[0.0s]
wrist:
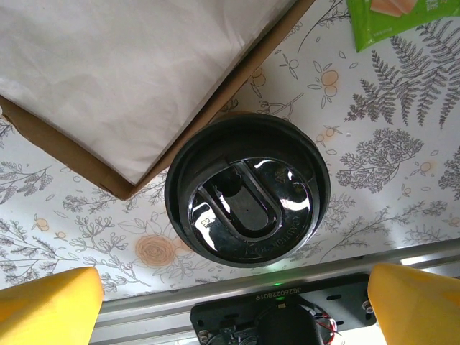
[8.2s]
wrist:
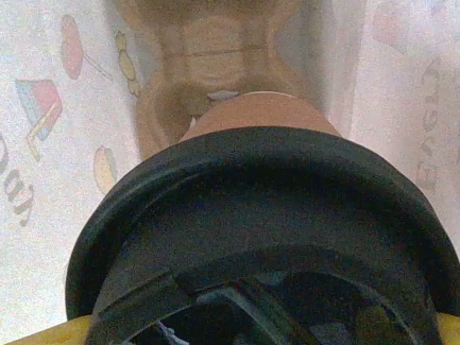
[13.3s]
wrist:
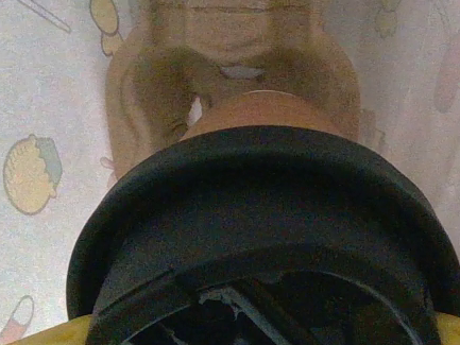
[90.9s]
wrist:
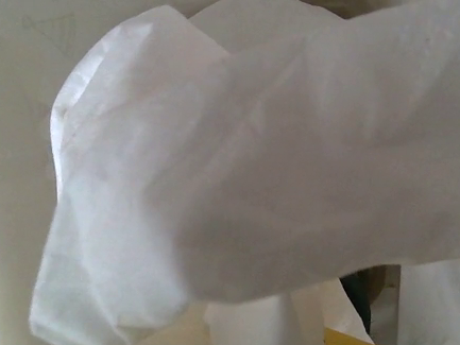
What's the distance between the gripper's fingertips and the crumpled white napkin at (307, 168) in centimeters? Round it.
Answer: 5 centimetres
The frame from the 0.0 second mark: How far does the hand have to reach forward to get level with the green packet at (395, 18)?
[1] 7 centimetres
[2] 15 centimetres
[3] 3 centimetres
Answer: 2
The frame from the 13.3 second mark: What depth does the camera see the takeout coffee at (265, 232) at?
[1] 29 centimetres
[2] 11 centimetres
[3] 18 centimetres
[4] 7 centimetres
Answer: 4
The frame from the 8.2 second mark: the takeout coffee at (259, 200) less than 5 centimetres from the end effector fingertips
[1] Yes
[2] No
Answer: 1
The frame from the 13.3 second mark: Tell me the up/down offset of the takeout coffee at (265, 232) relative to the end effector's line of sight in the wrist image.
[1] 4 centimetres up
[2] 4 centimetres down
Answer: 1
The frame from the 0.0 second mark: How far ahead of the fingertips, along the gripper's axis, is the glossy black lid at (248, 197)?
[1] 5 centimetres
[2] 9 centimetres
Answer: 1
